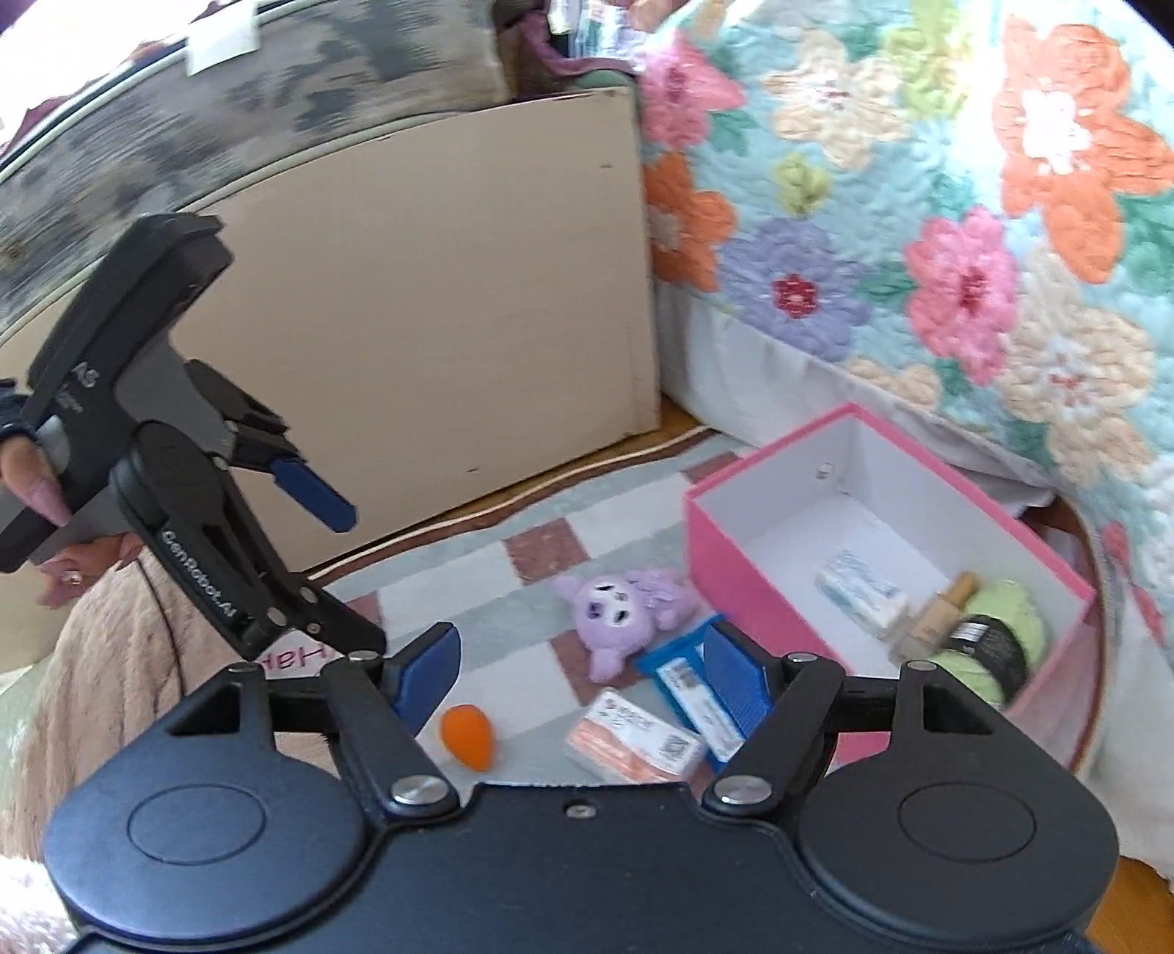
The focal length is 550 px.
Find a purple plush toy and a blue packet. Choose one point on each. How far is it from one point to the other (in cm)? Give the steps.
Purple plush toy: pixel (621, 610), depth ≈ 42.7 cm
Blue packet: pixel (674, 664), depth ≈ 40.6 cm
Difference across the image ≈ 5.6 cm
Depth difference = 42.7 − 40.6 = 2.1 cm
Total distance = √(difference across the image² + depth difference²) = √(5.6² + 2.1²) = 6.0 cm
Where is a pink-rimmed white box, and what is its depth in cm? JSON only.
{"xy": [845, 481], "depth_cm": 51.4}
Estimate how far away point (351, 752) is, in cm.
6.1
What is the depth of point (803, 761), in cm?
6.2
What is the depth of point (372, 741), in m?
0.064
